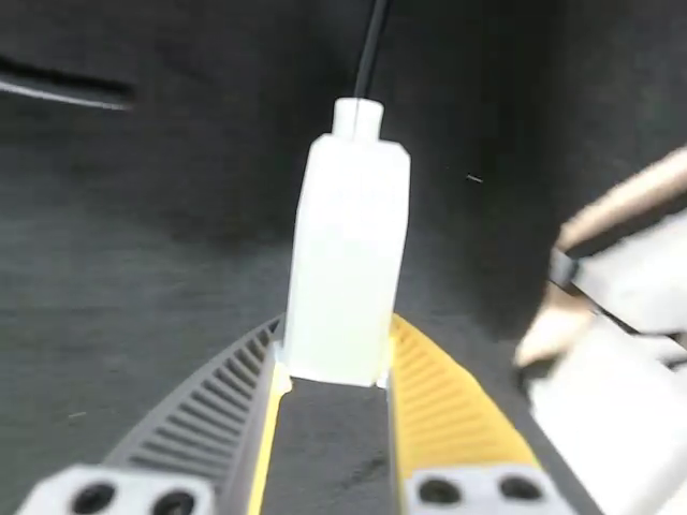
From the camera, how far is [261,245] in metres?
0.14

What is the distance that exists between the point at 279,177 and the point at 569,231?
99 mm

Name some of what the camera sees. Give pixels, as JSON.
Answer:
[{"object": "black cord", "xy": [371, 48]}, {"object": "white outlet socket", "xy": [349, 247]}]

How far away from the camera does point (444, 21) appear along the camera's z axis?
0.12 meters

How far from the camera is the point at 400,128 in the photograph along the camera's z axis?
5.30 inches

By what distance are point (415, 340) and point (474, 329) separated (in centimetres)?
6.6

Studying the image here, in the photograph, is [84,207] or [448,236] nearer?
[84,207]

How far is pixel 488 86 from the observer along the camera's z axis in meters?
0.13

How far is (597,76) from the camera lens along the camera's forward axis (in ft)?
0.46

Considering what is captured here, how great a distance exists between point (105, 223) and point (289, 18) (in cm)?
7.1

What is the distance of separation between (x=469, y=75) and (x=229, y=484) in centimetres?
11.3

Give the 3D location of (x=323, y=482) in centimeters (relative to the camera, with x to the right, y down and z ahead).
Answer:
(-0.3, 9.4, 20.0)

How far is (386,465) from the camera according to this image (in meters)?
0.20

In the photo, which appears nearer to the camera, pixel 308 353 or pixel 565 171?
pixel 308 353

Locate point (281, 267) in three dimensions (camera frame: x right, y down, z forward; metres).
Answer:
(-0.015, 0.005, 0.148)

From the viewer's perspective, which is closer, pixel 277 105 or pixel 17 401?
pixel 277 105

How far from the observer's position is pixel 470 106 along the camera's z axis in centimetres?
13.6

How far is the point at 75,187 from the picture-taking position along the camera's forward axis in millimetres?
125
